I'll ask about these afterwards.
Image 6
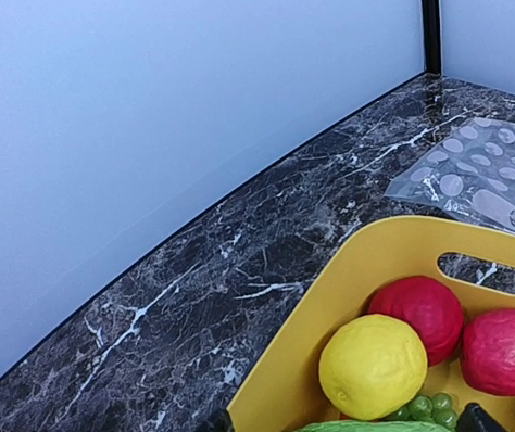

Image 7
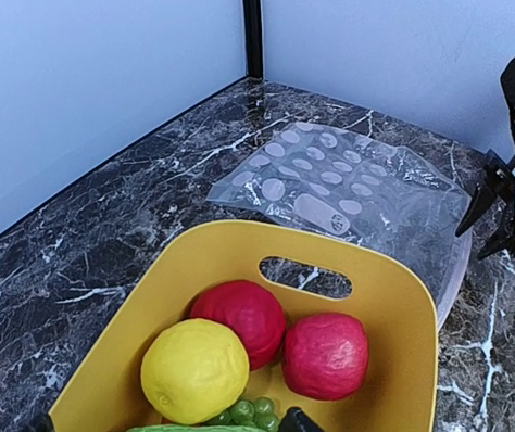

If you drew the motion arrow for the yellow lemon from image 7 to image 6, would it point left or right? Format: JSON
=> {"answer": "right"}
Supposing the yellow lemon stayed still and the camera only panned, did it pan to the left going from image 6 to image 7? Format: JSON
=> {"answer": "no"}
